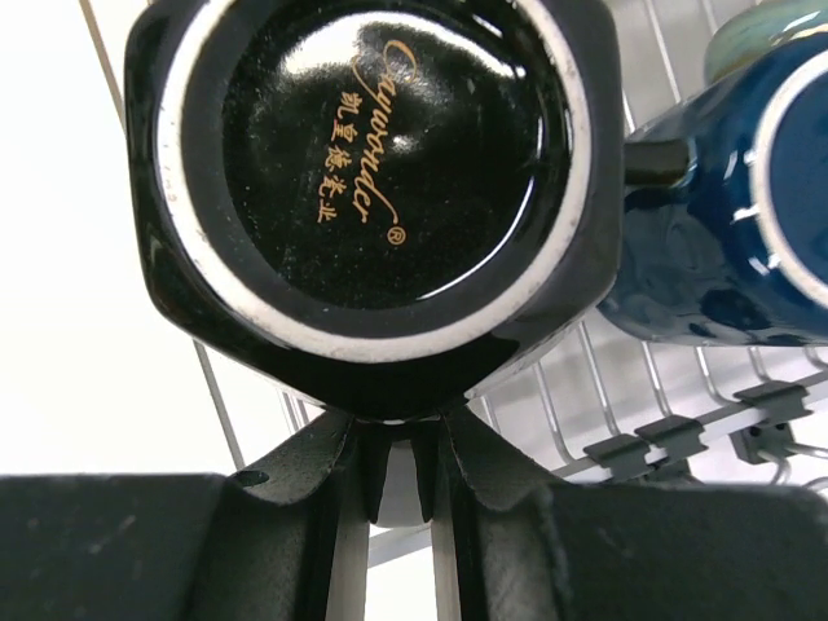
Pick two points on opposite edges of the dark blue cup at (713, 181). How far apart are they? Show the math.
True size ≈ 7.7 cm
Edges: (713, 84), (713, 343)
Size in the image = 343 - 84 = 259 px
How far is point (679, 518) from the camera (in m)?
0.033
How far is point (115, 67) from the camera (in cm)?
22.7
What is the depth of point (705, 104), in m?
0.138
